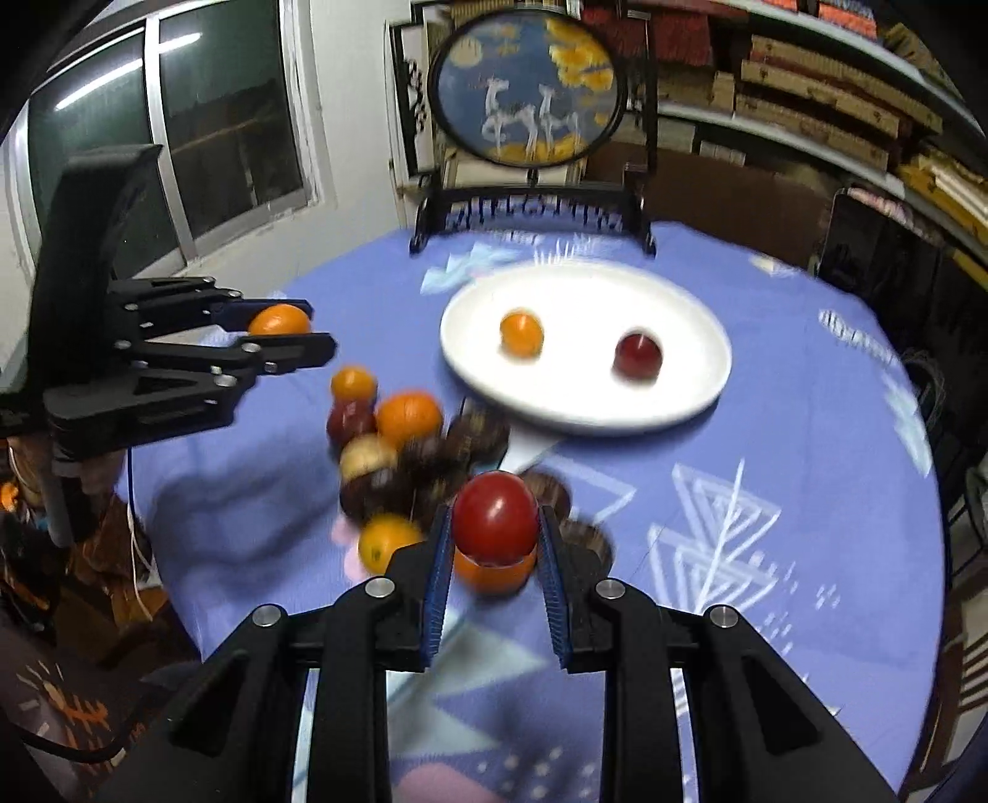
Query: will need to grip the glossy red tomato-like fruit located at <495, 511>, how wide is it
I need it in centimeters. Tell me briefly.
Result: Around 2.5 centimeters across.
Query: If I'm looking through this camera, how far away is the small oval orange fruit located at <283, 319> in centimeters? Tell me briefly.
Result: Estimated at 16.2 centimeters.
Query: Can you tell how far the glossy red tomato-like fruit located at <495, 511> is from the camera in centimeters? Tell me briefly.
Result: Looks like 10.6 centimeters.
